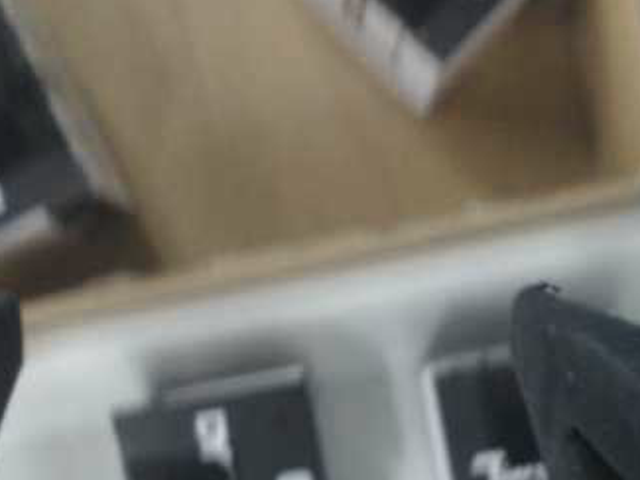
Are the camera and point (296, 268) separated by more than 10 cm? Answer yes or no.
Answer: Yes.
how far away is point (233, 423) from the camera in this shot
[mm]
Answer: About 297 mm.
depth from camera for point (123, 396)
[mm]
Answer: About 348 mm.
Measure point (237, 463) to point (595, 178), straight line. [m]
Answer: About 0.128 m.
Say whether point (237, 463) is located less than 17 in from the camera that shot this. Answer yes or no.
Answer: Yes.
